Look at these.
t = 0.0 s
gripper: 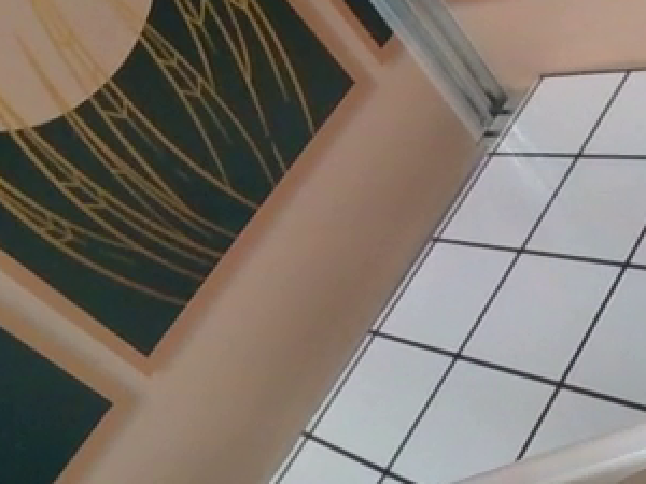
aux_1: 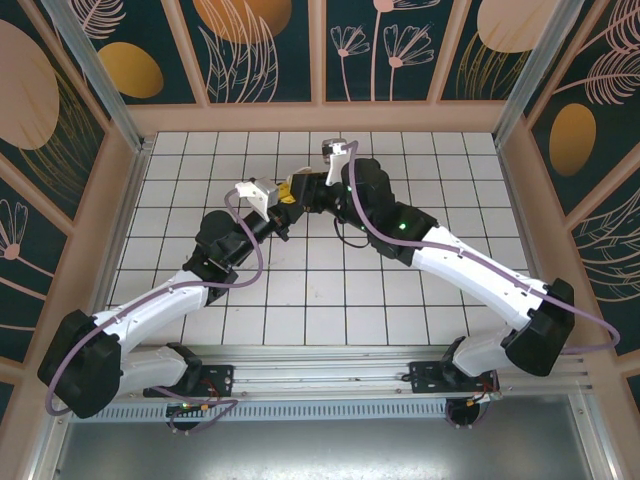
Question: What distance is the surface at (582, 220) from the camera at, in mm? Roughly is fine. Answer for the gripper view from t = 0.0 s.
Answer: ~633 mm

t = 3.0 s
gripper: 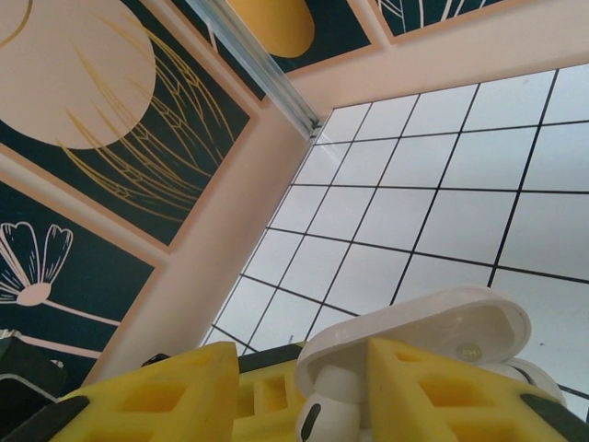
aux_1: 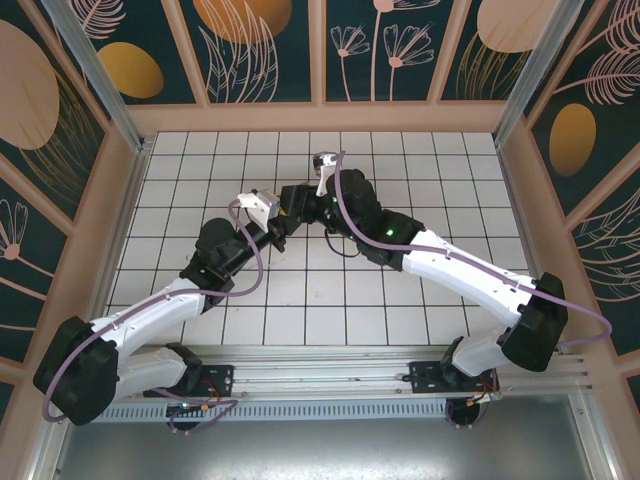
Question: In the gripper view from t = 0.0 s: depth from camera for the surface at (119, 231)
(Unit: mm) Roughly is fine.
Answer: ~677 mm

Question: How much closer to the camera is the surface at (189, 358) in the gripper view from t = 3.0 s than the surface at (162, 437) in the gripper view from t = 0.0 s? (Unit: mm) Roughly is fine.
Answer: 623 mm

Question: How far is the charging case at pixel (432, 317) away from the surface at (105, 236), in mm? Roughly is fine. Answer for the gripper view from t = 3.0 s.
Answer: ~597 mm

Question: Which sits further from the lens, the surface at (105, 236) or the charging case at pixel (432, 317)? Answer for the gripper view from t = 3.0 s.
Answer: the surface at (105, 236)

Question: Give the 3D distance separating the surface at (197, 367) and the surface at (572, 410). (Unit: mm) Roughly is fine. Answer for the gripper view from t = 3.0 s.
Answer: ~350 mm

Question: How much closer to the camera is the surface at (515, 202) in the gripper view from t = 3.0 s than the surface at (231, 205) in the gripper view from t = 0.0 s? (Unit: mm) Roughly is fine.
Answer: 312 mm

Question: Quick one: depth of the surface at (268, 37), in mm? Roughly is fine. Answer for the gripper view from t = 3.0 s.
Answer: ~683 mm

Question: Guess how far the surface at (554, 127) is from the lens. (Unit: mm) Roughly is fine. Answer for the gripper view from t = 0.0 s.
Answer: ~736 mm

